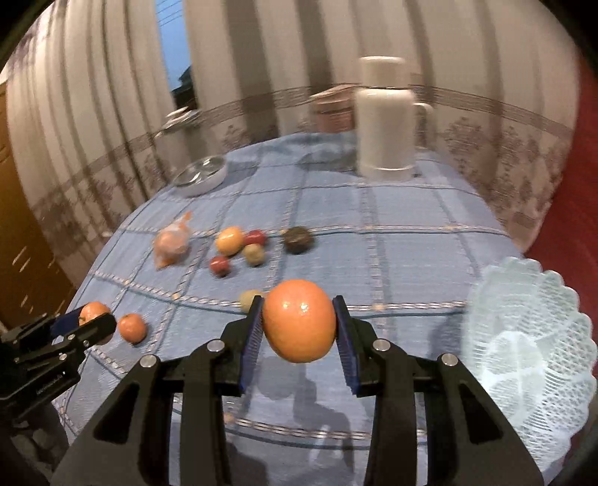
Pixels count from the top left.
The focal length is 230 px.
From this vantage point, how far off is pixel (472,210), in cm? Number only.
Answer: 30.6
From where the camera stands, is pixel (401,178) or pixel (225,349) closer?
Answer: pixel (225,349)
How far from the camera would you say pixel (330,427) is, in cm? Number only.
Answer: 14.0
